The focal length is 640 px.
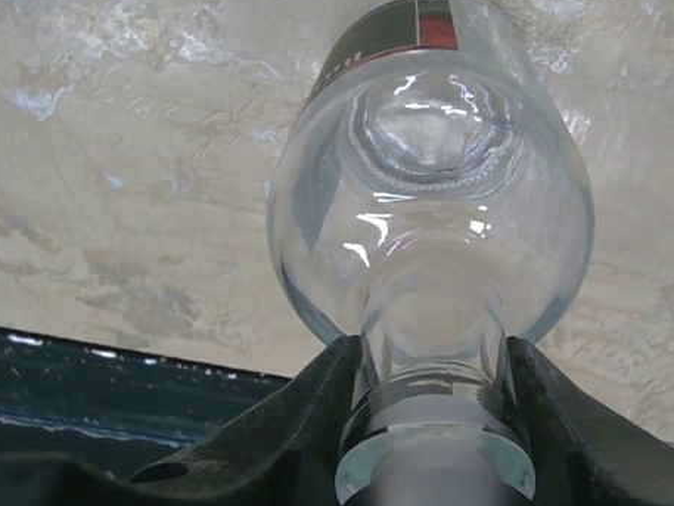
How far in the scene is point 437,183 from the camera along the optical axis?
0.548ft

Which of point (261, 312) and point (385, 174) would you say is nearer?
point (385, 174)

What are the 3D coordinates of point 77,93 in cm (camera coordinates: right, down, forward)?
(-11.6, -7.2, 31.4)

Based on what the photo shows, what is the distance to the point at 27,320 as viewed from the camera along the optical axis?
15.34 inches

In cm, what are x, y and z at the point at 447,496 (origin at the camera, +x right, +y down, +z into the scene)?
(1.6, 3.5, 9.0)

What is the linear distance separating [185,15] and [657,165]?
0.23 metres

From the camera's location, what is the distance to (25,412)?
420mm

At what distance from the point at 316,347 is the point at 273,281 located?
0.165 ft

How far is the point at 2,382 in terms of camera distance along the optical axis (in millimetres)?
410

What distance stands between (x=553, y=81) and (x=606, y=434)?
22.3 centimetres

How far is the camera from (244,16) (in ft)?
0.94

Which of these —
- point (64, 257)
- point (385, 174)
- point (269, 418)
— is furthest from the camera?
point (64, 257)

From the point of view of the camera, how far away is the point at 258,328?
376mm

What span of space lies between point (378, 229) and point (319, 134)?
30 mm

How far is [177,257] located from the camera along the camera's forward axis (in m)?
0.36

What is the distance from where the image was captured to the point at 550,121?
16.3 cm

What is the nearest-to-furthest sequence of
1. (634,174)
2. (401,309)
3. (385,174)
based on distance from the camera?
(401,309)
(385,174)
(634,174)

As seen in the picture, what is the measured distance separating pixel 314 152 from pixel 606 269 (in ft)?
0.72

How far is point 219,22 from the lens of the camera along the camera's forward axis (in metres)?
0.29

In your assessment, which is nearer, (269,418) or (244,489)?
(244,489)

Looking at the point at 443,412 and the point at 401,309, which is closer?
the point at 443,412

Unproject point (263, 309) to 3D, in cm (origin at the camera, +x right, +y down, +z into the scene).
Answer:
(-4.0, 3.1, 36.9)

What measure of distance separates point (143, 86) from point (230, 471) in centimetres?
25.8
